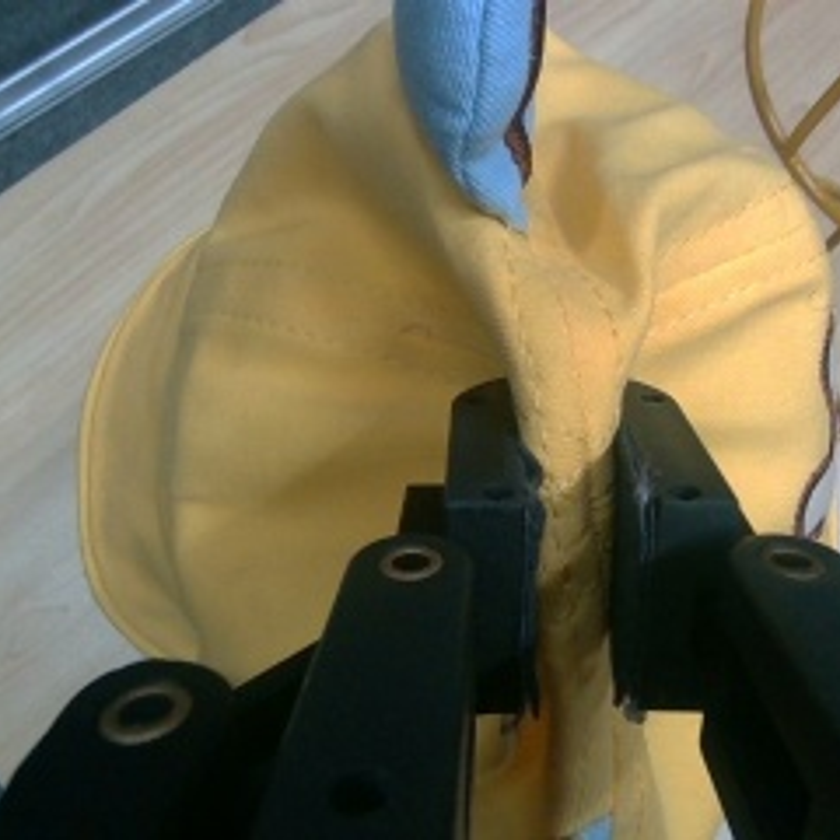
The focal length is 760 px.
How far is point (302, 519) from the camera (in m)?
0.139
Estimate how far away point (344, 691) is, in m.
0.058
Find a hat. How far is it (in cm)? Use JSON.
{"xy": [355, 299], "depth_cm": 13.3}
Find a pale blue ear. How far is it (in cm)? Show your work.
Position in the image: (467, 43)
Endpoints: (414, 115), (526, 115)
Size in the image = 526 − 414 = 112 px
Real size ≈ 1.3 cm
Depth = focal length × real size ÷ size in the image = 760 × 1.3 ÷ 112 = 8.8 cm
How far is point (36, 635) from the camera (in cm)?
34.0
